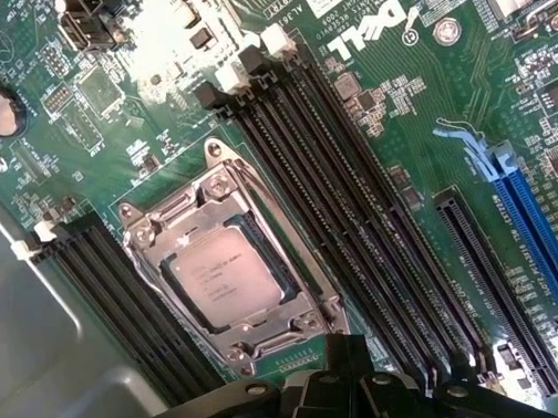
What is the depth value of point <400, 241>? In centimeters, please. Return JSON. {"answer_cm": 16.0}
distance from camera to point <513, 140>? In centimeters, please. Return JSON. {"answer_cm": 13.8}
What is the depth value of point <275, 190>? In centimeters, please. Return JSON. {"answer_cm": 17.2}
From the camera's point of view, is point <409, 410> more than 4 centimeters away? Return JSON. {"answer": true}
